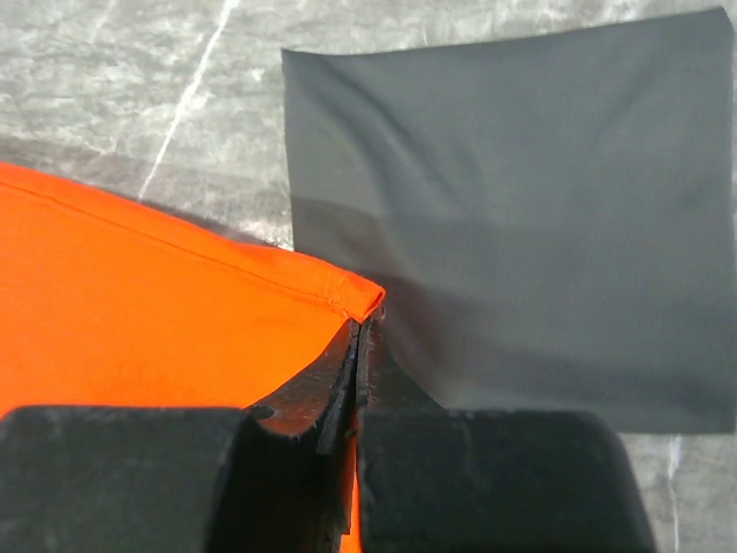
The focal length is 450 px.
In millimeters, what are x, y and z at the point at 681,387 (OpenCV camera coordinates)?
(146, 55, 216)

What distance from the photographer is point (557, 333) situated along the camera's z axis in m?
0.220

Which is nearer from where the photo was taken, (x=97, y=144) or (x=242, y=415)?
(x=242, y=415)

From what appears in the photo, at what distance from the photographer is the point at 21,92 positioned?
29.1 cm

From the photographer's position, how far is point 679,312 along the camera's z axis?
0.214 m

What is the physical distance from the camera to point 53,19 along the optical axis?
0.951ft

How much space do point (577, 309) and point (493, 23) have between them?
166 millimetres

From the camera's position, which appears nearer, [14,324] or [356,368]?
[356,368]

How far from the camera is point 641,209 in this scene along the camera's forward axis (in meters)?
0.220

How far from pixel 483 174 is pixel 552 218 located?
0.135 ft

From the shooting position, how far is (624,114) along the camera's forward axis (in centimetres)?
22.4

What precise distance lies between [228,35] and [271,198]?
0.106 metres

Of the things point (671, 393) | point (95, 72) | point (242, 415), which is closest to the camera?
point (242, 415)

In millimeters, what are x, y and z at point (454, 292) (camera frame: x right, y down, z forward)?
(39, 9, 229)

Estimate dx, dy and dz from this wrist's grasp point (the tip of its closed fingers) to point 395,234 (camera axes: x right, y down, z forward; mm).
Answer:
(15, -39, 86)

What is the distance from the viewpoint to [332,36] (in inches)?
10.48

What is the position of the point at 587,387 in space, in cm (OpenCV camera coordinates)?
(10.3, 5.5, 21.9)

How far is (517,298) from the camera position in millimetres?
223

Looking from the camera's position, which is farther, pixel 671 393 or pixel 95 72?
pixel 95 72

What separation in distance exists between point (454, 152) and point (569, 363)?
120mm

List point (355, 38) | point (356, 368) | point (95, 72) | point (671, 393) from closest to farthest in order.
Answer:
1. point (356, 368)
2. point (671, 393)
3. point (355, 38)
4. point (95, 72)

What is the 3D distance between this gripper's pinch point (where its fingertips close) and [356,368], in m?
0.046

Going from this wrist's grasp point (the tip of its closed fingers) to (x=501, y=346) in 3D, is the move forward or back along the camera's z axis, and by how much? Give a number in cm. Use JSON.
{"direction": "forward", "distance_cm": 7.4}

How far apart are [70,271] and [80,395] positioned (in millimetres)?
76

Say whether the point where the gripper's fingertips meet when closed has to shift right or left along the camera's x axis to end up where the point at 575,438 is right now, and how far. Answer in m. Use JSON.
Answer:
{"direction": "right", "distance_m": 0.020}

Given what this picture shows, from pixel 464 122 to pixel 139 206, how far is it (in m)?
0.195

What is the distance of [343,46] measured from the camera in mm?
265
